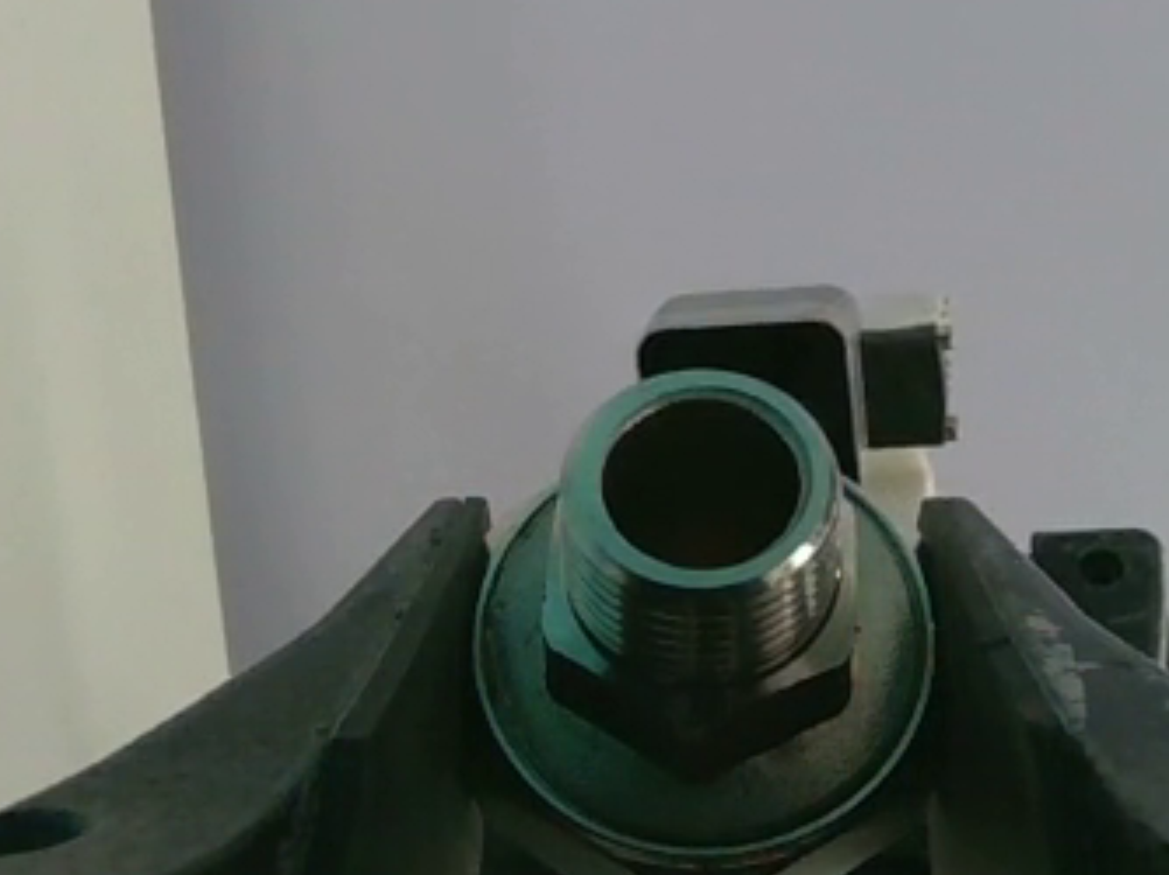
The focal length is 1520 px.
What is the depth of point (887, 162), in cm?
70.2
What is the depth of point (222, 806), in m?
0.077
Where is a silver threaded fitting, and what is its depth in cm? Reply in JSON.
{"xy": [701, 523], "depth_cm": 11.8}
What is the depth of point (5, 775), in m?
0.483
